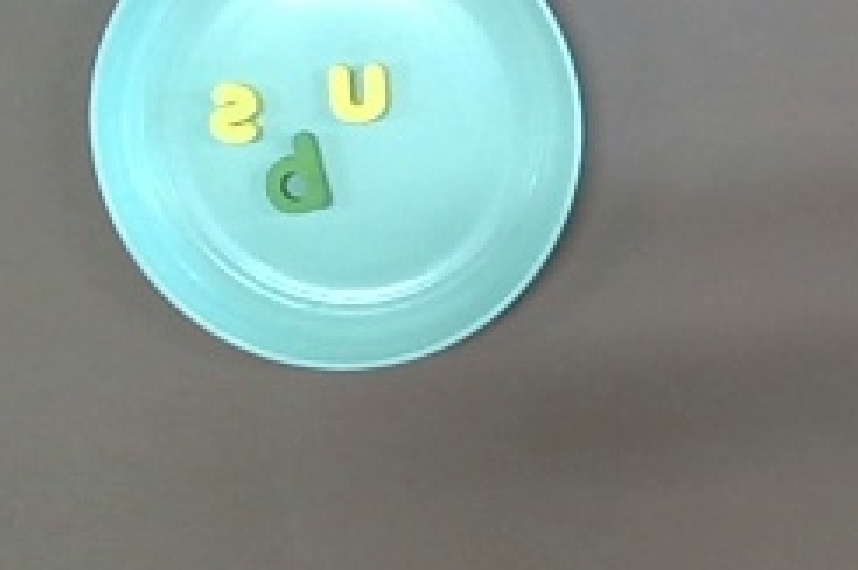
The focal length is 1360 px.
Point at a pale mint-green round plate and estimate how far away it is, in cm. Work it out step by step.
Pixel: (337, 99)
Opposite edges: (92, 125), (579, 125)
Span in the image = 579 − 92 = 487 px
Physical span ≈ 19.8 cm
Depth = focal length × physical span ÷ span in the image = 1360 × 19.8 ÷ 487 = 55.3 cm
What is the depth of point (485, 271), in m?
0.562
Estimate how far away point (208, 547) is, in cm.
60.1
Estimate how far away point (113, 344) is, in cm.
58.8
